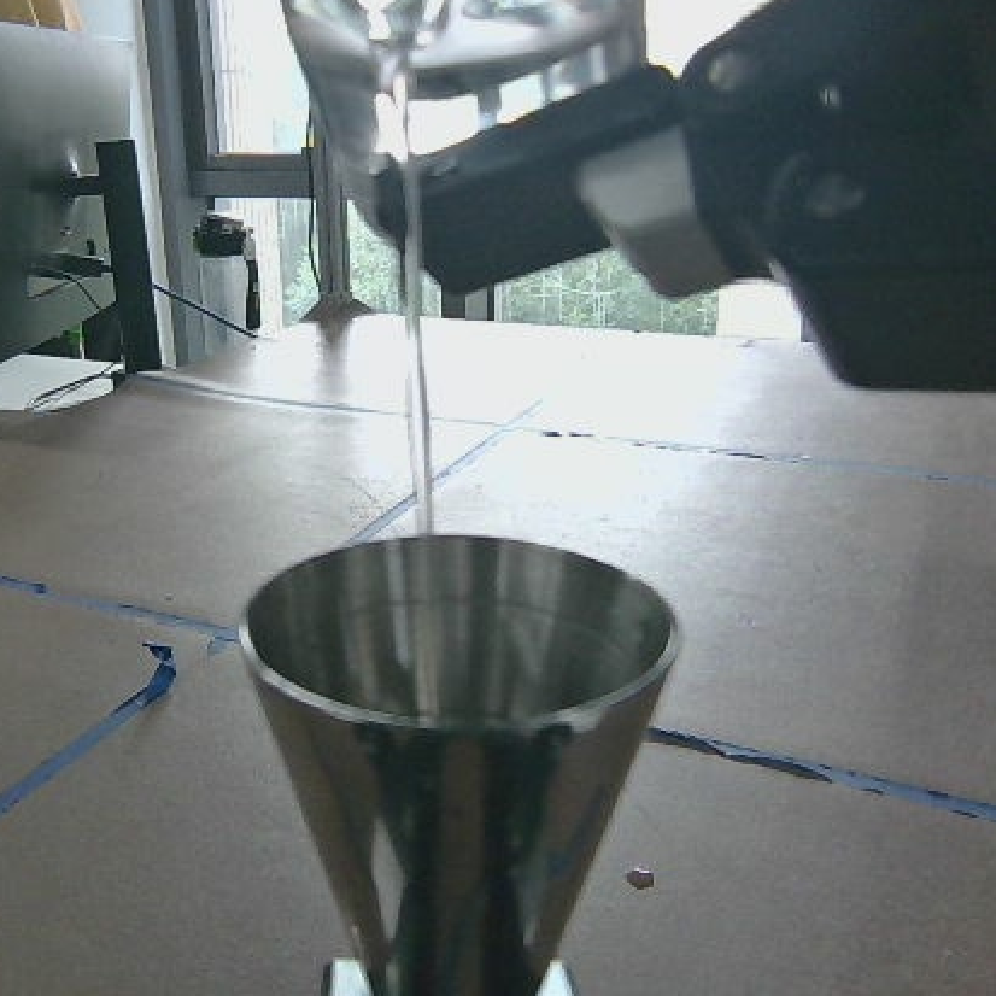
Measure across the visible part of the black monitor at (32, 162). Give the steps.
Physical size: about 31.2 cm
Opposite edges: (30, 27), (37, 346)
Size in the image = sqrt((37 - 30)^2 + (346 - 27)^2) = 319 px
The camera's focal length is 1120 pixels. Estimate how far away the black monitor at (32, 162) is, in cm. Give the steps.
Distance from the camera = focal length * physical size / size in the image = 1120 * 31.2 / 319 = 109.5 cm
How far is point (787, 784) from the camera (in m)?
0.45
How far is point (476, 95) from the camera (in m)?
0.17
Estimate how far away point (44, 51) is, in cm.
109.5
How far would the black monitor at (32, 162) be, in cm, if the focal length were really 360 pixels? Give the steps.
Distance from the camera = focal length * physical size / size in the image = 360 * 31.2 / 319 = 35.2 cm
